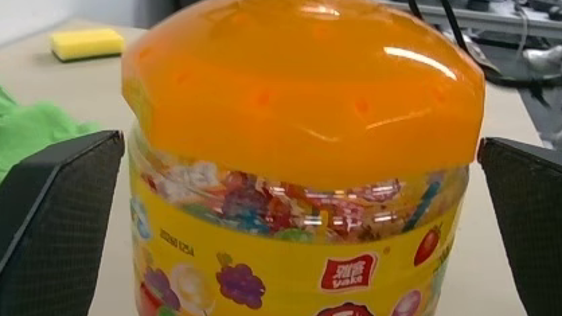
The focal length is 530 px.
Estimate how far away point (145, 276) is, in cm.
20.2
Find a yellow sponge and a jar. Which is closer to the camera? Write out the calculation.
Yellow sponge: at (88, 42), depth ≈ 77.0 cm
Jar: at (301, 199), depth ≈ 15.8 cm
Compare the depths: 15.8 < 77.0
Closer to the camera: jar
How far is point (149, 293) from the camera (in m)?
0.203
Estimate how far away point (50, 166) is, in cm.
7.5
